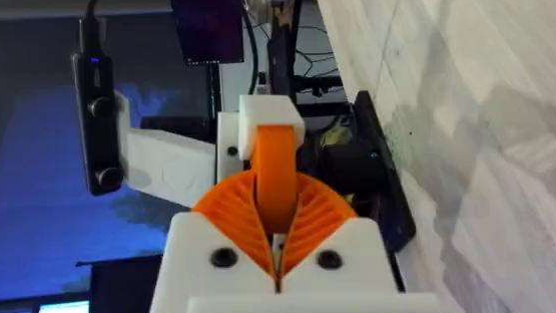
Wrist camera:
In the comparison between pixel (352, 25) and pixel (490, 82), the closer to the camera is pixel (490, 82).
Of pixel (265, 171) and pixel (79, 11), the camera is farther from pixel (79, 11).
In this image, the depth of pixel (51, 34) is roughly 2.6 m.
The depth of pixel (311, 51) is 2.4 m.
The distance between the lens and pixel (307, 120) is 2.4 m.
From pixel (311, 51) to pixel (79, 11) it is 1.7 m.
